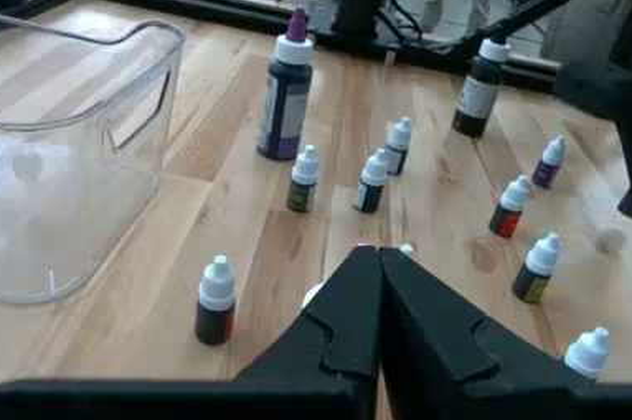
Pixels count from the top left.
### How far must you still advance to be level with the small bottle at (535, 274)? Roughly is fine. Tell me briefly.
20 centimetres or so.

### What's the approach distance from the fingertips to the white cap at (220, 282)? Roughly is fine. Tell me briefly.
The white cap at (220, 282): 12 centimetres.

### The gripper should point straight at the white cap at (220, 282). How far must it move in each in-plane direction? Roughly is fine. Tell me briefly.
Roughly 6 centimetres to the left and 7 centimetres down.

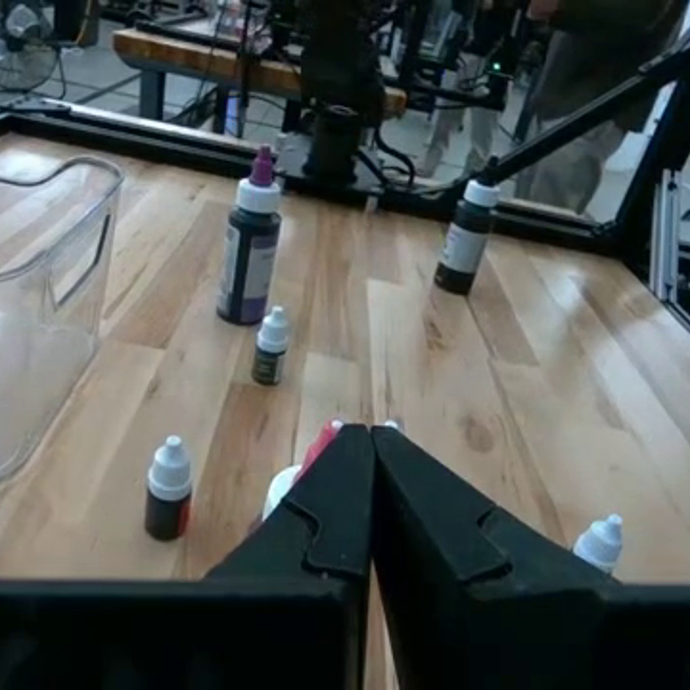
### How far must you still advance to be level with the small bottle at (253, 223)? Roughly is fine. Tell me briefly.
30 centimetres or so.

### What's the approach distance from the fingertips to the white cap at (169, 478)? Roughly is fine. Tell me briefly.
The white cap at (169, 478): 12 centimetres.

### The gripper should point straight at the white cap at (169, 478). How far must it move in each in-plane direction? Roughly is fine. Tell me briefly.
Roughly 7 centimetres to the left and 8 centimetres down.

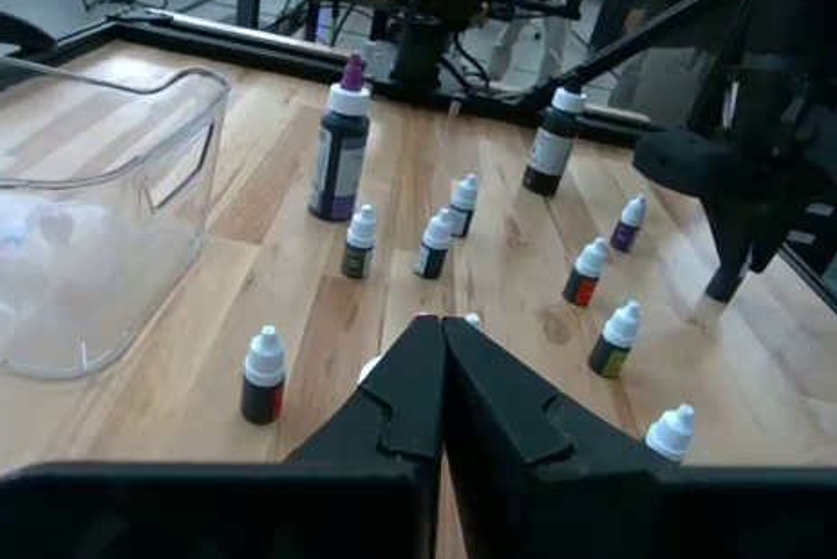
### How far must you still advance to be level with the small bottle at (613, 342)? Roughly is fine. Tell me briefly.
20 centimetres or so.

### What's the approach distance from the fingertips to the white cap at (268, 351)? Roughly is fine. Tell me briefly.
The white cap at (268, 351): 12 centimetres.

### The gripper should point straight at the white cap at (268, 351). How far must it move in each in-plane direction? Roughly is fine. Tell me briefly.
Roughly 6 centimetres to the left and 7 centimetres down.

